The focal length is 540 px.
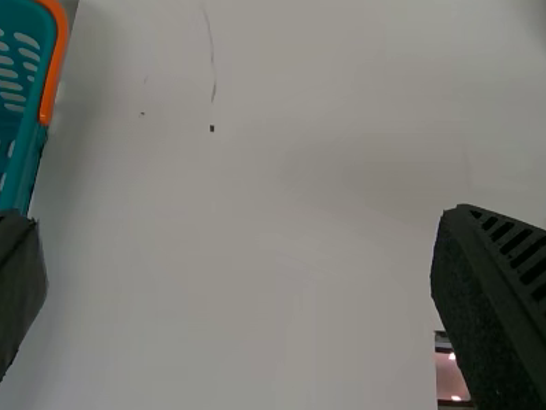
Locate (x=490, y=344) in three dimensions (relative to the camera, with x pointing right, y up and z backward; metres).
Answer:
(0.035, -0.022, -0.087)

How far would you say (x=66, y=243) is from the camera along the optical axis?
391 millimetres

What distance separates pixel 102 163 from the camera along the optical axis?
41.6cm

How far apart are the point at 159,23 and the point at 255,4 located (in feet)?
0.305

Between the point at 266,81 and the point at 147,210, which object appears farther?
the point at 266,81

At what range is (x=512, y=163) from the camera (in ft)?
1.602

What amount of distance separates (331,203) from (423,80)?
0.535 feet

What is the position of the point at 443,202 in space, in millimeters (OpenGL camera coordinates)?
(147, 3, -461)

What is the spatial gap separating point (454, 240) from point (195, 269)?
1.037 feet

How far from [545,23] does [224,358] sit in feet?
1.570

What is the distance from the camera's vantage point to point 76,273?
385mm

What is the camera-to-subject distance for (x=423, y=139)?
47.9 centimetres

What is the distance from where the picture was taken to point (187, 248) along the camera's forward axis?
0.406 meters

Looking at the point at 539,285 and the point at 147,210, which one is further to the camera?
the point at 147,210

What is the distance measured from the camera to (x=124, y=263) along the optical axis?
39.4 cm

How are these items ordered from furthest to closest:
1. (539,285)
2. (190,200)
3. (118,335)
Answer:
(190,200), (118,335), (539,285)

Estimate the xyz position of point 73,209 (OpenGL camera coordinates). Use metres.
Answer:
(-0.149, -0.003, -0.400)

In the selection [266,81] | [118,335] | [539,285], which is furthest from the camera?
[266,81]

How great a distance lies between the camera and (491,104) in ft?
1.662

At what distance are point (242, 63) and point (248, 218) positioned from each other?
0.144 m

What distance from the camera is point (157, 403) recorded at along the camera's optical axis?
36.7 centimetres

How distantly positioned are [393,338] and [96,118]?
0.289 metres

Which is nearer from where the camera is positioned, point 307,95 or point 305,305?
point 305,305
